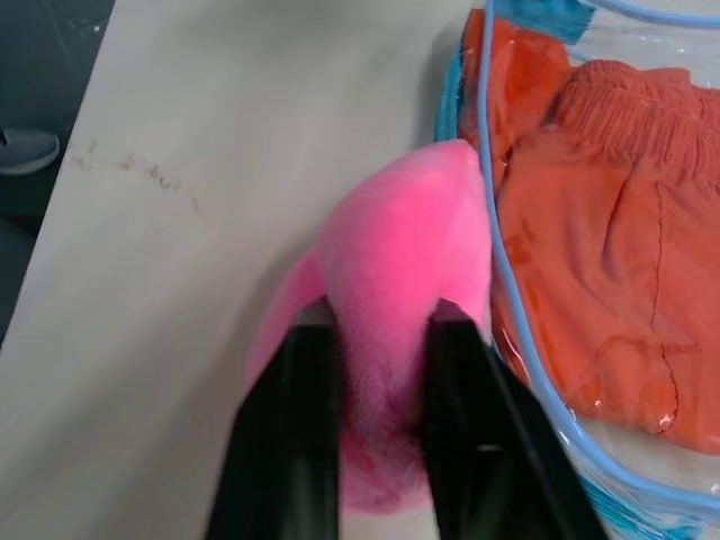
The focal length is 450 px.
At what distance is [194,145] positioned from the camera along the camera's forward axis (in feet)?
0.62

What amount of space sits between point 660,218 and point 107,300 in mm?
216

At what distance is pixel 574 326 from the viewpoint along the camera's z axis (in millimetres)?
152

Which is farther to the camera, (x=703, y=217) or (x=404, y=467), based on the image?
(x=703, y=217)

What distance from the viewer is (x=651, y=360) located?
15.2 centimetres

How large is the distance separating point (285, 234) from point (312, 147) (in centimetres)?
4.5

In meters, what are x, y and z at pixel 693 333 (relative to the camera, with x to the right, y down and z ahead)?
(0.124, 0.023, 0.160)

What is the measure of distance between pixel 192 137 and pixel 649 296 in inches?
7.62

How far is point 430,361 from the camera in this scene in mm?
72

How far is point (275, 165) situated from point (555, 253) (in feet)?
0.39

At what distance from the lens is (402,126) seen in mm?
205

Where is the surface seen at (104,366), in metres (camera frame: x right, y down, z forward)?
(-0.082, 0.031, 0.144)

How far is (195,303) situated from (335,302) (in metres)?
0.10

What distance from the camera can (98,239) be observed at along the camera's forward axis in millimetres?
164

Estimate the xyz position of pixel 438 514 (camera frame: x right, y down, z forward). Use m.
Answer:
(0.013, 0.039, 0.070)

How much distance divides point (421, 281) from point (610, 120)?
0.17 metres

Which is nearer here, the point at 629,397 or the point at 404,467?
the point at 404,467

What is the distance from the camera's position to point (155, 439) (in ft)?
0.45

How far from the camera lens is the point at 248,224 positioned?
0.583 feet

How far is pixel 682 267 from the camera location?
6.76 inches

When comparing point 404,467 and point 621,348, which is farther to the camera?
point 621,348
